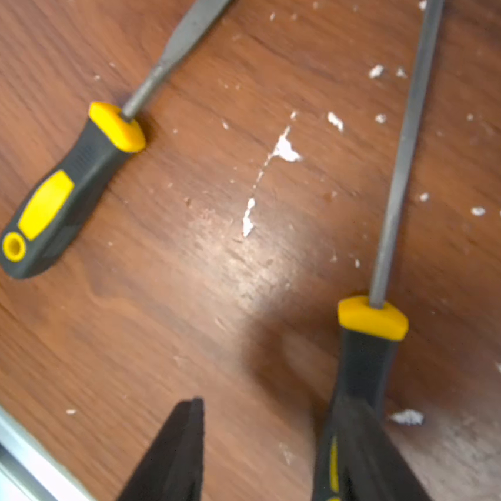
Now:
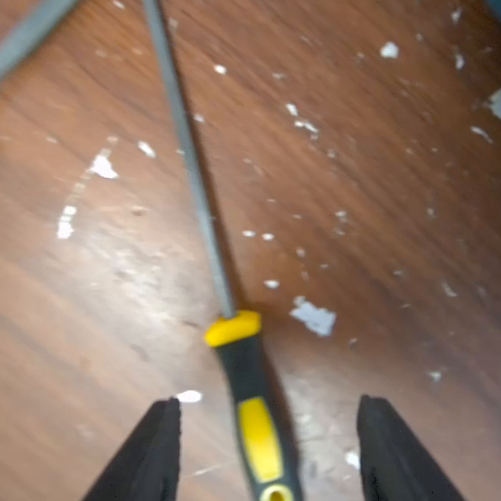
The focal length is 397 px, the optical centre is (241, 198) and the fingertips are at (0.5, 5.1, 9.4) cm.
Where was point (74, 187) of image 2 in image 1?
[255, 176]
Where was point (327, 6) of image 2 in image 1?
out of view
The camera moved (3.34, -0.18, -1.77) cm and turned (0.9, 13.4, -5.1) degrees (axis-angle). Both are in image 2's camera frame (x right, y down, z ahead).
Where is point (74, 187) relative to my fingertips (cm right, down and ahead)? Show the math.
In image 1: (255, 176)
Lens distortion: small
Without the rotation = (255, 176) rotated by (-0.9, -13.4, 5.1) degrees = (163, 179)
Shift in x = 163 - 74 = 89 px
Pixels from centre = 163 - 241 = -78 px
Depth = (focal length × move right - pixels from centre × move ahead) / shift = (397 × 3.34 - (-78) × (-1.77)) / 89 = (1325.98 - 138.06) / 89 = 1187.92 / 89 = 13.3 cm
Right of the camera = (x - centre x) × depth / focal length = (74 - 241) × 13.3 / 397 = -5.6 cm
Down from the camera = (y - centre y) × depth / focal length = (187 - 198) × 13.3 / 397 = -0.4 cm
From the fingertips = (right, down, depth) - fingertips = (-5.6, -0.4, 13.3) - (0.5, 5.1, 9.4) = (-6.1, -5.5, 3.9) cm
Between the fingers? no
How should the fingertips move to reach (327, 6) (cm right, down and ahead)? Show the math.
In image 1: out of view, so can't triangulate
Estimated depth ≈ 12.9 cm
Right of the camera ≈ 2.8 cm
Down from the camera ≈ -5.8 cm
From the fingertips = (right, down, depth) - fingertips = (2.8, -5.8, 12.9) - (0.5, 5.1, 9.4) = (2.3, -10.9, 3.5) cm
Between the fingers? no
